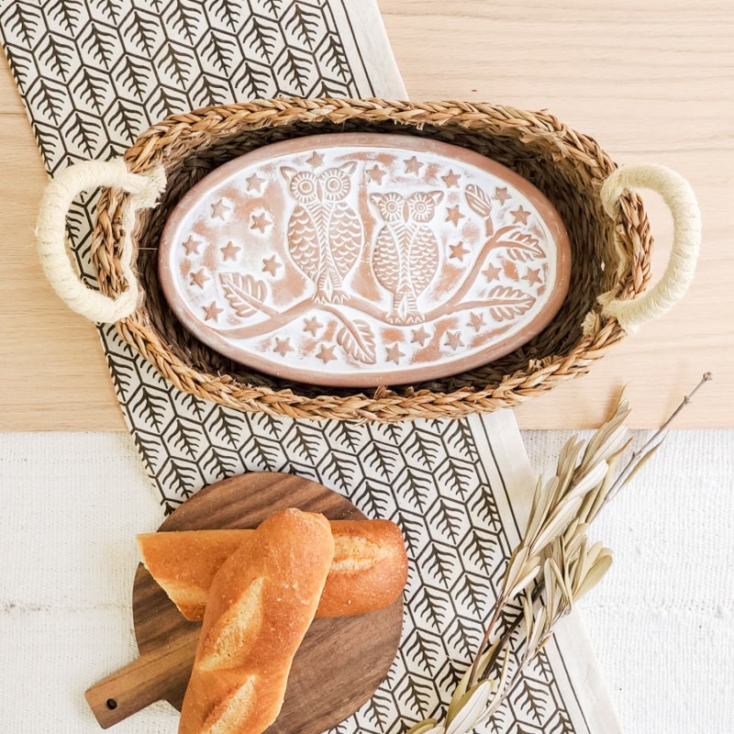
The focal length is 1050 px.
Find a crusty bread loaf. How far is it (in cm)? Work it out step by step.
Location: (343, 588)
Edge pixels: (143, 562), (405, 568)
Apparent size = √((405 − 143)² + (568 − 562)²) = 262 px
Physical size ≈ 16.1 cm
Distance = focal length × physical size / apparent size = 1050 × 16.1 / 262 = 64.5 cm
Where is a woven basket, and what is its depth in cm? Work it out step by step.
Location: (438, 121)
Edge pixels: (43, 245), (695, 254)
Apparent size = √((695 − 43)² + (254 − 245)²) = 652 px
Physical size ≈ 38.6 cm
Distance = focal length × physical size / apparent size = 1050 × 38.6 / 652 = 62.2 cm
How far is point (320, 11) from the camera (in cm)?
65.1
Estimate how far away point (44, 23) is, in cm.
65.1
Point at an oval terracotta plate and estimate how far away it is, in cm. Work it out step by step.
Location: (365, 260)
Edge pixels: (161, 260), (569, 260)
Apparent size = 569 − 161 = 408 px
Physical size ≈ 25.3 cm
Distance = focal length × physical size / apparent size = 1050 × 25.3 / 408 = 65.1 cm
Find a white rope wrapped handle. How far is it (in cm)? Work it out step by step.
Location: (680, 240)
Edge pixels: (652, 317), (660, 165)
Apparent size = √((660 − 652)² + (317 − 165)²) = 152 px
Physical size ≈ 8.3 cm
Distance = focal length × physical size / apparent size = 1050 × 8.3 / 152 = 57.3 cm
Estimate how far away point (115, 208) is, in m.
0.603
